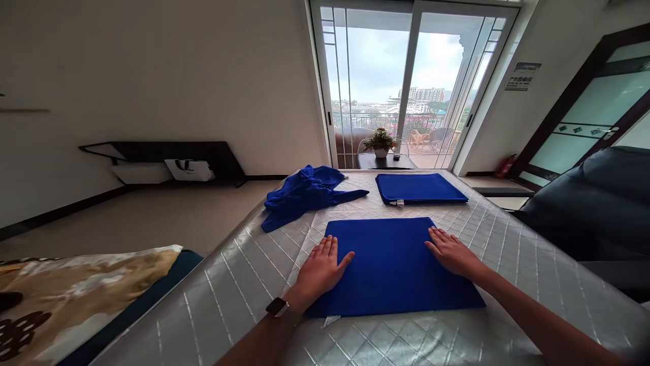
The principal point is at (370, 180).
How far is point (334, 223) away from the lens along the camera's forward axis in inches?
19.97

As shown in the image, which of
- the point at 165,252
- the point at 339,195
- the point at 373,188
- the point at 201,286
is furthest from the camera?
the point at 165,252

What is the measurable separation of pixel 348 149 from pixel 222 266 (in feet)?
6.463

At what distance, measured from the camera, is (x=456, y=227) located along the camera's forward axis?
514 millimetres

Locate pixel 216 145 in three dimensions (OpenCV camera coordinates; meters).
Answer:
(-1.763, -0.535, 1.852)

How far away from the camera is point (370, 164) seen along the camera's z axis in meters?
1.252

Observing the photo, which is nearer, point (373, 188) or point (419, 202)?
point (419, 202)

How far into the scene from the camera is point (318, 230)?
494mm

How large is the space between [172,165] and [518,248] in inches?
127.24

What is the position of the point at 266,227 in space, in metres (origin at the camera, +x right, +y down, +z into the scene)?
(-0.321, 0.189, 0.500)

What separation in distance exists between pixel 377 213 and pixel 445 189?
35.1 centimetres

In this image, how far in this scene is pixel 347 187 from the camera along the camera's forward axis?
73.6 cm

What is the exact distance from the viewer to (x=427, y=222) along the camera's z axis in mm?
519

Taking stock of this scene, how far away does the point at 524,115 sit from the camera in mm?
1812

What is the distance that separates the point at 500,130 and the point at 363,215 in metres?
2.310

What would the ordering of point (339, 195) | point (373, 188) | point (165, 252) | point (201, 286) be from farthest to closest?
point (165, 252)
point (373, 188)
point (339, 195)
point (201, 286)

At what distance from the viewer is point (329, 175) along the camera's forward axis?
820mm

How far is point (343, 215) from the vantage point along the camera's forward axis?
1.822ft

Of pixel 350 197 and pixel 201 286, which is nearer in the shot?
pixel 201 286

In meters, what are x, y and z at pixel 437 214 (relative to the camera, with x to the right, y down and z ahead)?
(0.240, 0.155, 0.572)

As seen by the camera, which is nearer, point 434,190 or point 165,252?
point 434,190

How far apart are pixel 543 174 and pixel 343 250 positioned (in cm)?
295.9

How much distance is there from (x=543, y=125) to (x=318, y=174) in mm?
2645
